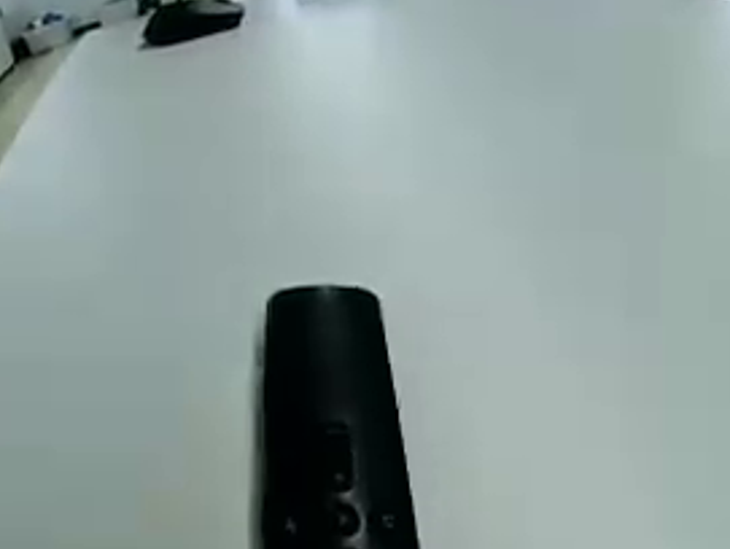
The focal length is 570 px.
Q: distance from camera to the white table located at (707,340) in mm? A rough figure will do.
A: 182 mm
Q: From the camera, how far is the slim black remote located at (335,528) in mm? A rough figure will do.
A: 115 mm
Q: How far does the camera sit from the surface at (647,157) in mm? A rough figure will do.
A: 283 mm
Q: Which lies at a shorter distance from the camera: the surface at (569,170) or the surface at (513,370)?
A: the surface at (513,370)
